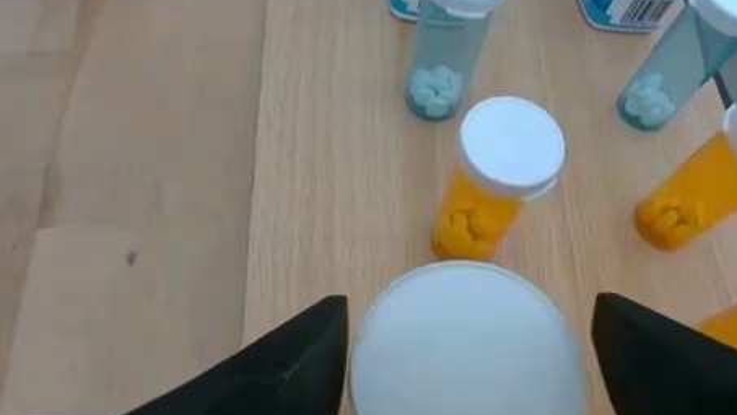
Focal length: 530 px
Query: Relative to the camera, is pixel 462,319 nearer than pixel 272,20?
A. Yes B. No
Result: A
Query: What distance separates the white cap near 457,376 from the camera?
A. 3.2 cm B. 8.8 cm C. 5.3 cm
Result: B
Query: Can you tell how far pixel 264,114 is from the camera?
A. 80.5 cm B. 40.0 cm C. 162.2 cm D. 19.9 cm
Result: D
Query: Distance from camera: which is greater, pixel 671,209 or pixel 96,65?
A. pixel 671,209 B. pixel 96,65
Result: B
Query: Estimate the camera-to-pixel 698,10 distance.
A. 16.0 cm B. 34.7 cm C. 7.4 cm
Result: A
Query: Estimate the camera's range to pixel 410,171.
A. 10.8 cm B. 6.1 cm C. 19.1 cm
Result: C
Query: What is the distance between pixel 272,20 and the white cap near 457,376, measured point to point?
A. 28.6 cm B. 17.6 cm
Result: B
